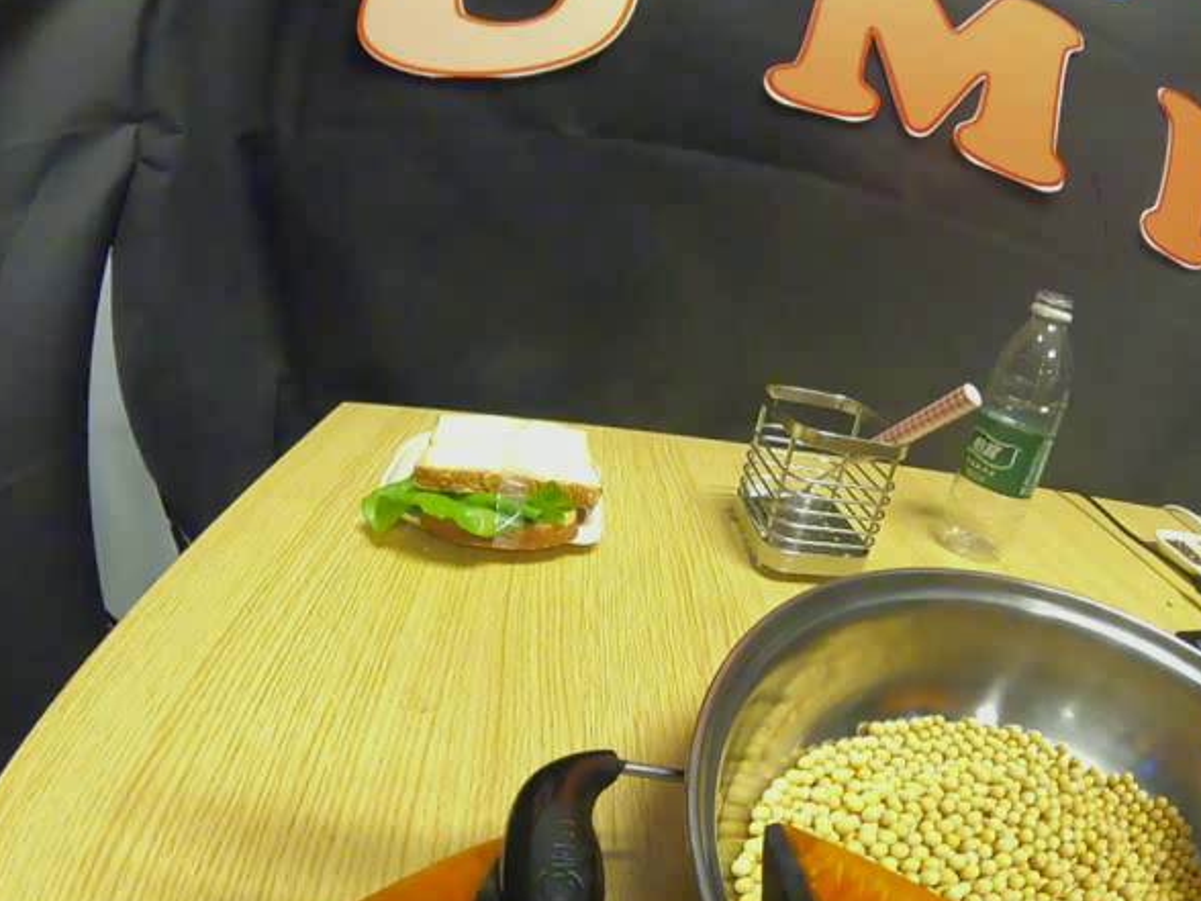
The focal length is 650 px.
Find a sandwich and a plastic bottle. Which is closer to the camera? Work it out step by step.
Sandwich: pixel (501, 491), depth ≈ 34.0 cm
Plastic bottle: pixel (1028, 385), depth ≈ 39.7 cm
Compare the depths: 34.0 < 39.7
Closer to the camera: sandwich
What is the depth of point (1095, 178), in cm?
51.6
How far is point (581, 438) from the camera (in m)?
0.431
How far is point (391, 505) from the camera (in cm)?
32.4
